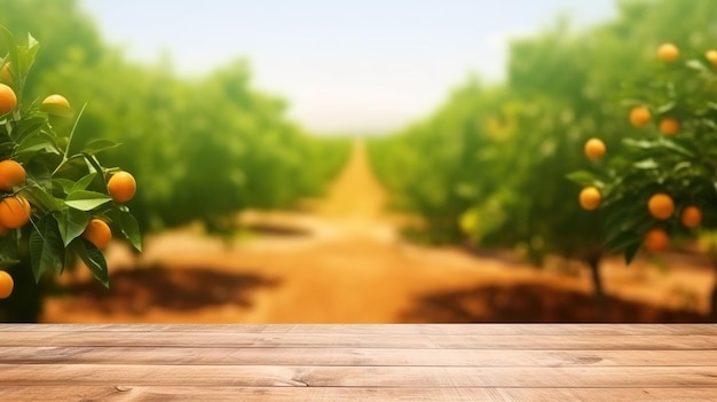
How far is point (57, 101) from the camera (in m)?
1.14
